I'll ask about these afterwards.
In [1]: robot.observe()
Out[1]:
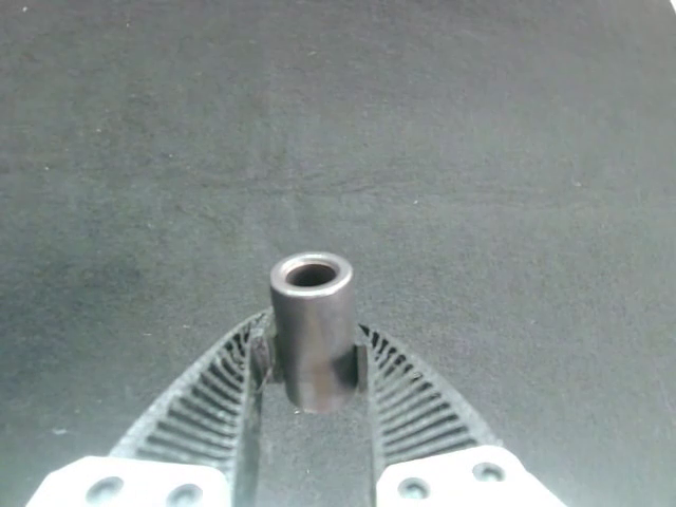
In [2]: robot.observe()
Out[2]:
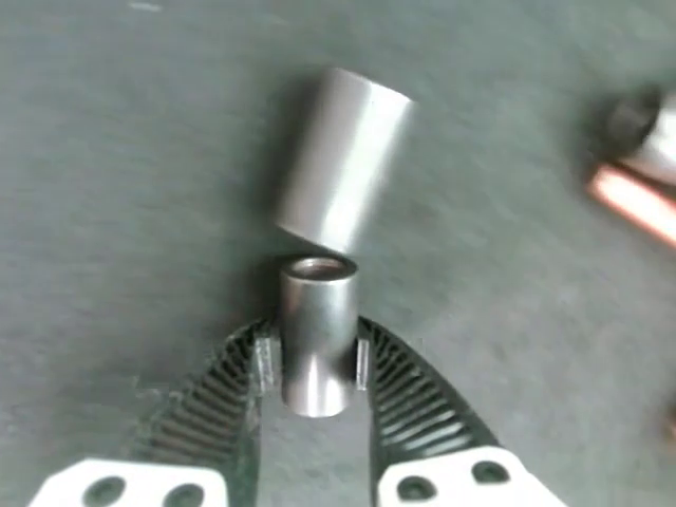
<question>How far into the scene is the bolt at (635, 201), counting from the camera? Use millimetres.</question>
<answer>approximately 131 mm</answer>
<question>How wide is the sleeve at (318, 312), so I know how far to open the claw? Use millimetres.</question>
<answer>approximately 19 mm</answer>
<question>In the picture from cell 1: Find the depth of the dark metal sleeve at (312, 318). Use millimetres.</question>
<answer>approximately 111 mm</answer>
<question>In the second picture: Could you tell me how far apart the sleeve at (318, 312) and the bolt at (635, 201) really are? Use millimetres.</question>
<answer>approximately 92 mm</answer>
